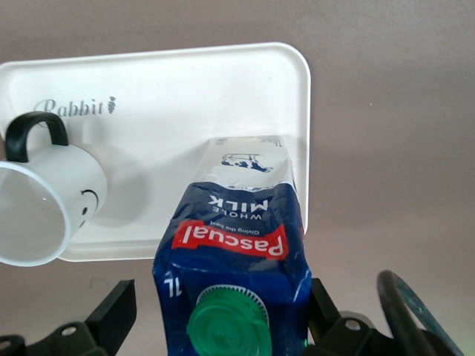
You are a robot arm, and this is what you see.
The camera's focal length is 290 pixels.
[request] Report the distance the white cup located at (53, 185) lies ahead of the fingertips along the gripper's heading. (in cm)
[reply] 6.1cm
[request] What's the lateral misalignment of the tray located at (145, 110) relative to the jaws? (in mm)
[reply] left: 80mm
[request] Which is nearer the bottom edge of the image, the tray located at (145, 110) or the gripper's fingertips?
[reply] the gripper's fingertips
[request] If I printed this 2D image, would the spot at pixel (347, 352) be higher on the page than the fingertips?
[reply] no
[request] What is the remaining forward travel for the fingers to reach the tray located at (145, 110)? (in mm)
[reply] 132mm
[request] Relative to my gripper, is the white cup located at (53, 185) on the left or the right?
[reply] left
